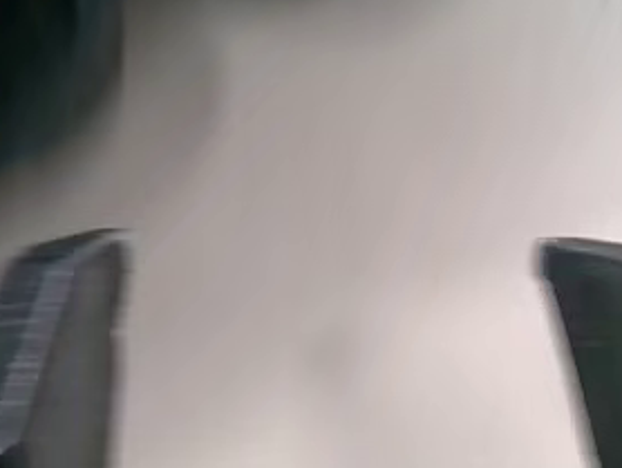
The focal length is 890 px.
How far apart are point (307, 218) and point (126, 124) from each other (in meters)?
0.042

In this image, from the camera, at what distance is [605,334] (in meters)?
0.095

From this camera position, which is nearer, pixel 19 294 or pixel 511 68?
pixel 19 294

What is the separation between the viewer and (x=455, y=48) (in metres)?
0.178

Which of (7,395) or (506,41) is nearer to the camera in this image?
(7,395)

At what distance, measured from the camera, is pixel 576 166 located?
0.169 metres

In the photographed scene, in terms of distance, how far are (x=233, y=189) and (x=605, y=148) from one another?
2.79 inches

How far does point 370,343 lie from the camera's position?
162 mm

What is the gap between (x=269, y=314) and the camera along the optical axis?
0.543 feet

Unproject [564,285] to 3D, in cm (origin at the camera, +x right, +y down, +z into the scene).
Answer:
(3.0, 0.6, 10.8)

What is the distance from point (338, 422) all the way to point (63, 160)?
7.5 centimetres

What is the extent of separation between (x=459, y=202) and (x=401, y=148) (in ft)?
0.051

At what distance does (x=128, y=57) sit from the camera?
0.183 metres

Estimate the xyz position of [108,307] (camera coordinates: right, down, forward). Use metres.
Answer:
(-0.023, 0.008, 0.102)

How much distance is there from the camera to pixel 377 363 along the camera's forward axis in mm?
161

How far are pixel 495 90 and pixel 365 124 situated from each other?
0.085ft

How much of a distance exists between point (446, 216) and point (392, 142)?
1.8cm

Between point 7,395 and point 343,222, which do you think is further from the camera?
point 343,222

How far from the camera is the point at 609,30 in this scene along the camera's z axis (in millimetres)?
176

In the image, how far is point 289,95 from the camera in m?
0.179

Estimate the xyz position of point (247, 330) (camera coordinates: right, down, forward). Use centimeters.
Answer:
(-1.2, 1.8, 16.5)
